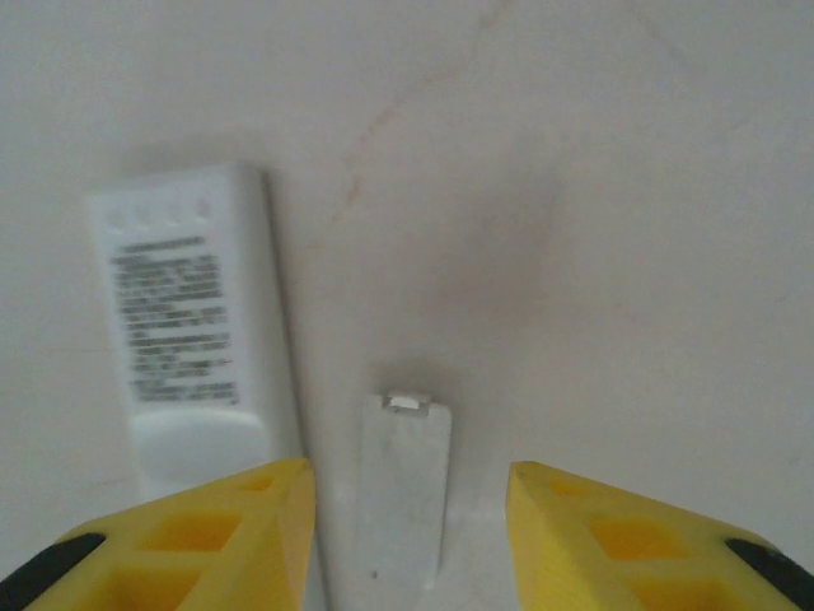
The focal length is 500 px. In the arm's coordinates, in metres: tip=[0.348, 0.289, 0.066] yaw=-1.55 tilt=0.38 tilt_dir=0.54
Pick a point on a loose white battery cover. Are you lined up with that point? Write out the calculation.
Loose white battery cover: at (405, 486)
Spot straight below the gripper: (440, 414)
Error right in the image ≈ -0.009 m
Error up in the image ≈ -0.024 m
Image right, in the arm's axes = (cos(yaw), sin(yaw)) = (cos(-1.55), sin(-1.55)) = (0.021, -1.000)
Image up, in the arm's axes = (-sin(yaw), cos(yaw)) = (1.000, 0.021)
Move = error right × image right + error up × image up = -0.009 × (0.021, -1.000) + (-0.024) × (1.000, 0.021) = (-0.024, 0.008) m
Target = tip + move = (0.348, 0.289) + (-0.024, 0.008) = (0.324, 0.297) m
Length of the move = √((-0.024)² + 0.008²) = 0.025 m
Lined up (within 0.02 m)? 0.025 ≥ 0.02, so no
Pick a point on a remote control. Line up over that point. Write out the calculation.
Remote control: at (178, 334)
Spot straight below the gripper: (440, 414)
Error right in the image ≈ -0.067 m
Error up in the image ≈ 0.020 m
Image right, in the arm's axes = (cos(yaw), sin(yaw)) = (cos(-1.55), sin(-1.55)) = (0.021, -1.000)
Image up, in the arm's axes = (-sin(yaw), cos(yaw)) = (1.000, 0.021)
Move = error right × image right + error up × image up = -0.067 × (0.021, -1.000) + 0.020 × (1.000, 0.021) = (0.019, 0.067) m
Target = tip + move = (0.348, 0.289) + (0.019, 0.067) = (0.367, 0.356) m
Length of the move = √(0.019² + 0.067²) = 0.070 m
Lined up before the move (within 0.02 m)? 0.070 ≥ 0.02, so no
